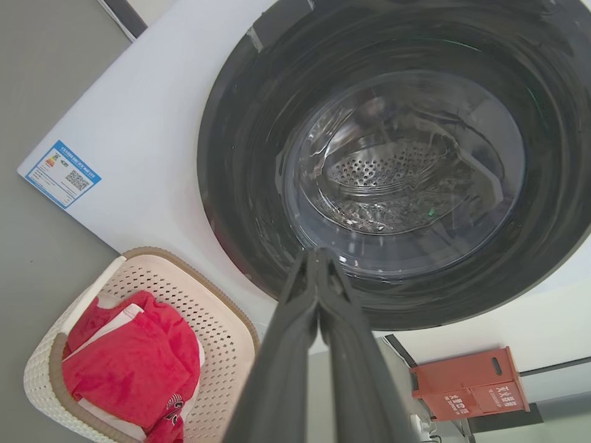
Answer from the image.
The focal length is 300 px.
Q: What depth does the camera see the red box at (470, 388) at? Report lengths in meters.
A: 1.541 m
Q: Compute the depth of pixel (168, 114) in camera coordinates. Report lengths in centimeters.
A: 38.4 cm
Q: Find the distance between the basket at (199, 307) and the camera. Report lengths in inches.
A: 21.4 in
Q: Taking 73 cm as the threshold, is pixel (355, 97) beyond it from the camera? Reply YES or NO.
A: NO
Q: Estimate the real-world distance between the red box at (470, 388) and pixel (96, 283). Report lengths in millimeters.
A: 1873 mm
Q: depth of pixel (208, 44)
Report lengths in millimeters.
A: 336 mm
